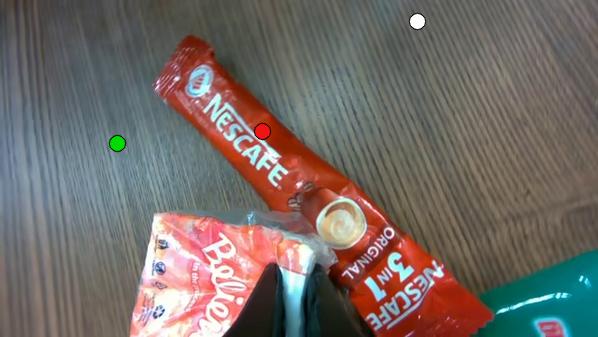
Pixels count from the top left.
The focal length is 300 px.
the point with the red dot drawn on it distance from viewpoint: 11.3 centimetres
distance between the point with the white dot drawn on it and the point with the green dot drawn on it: 14.4 centimetres
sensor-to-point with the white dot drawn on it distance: 11.8 centimetres
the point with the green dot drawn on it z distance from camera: 14.5 centimetres
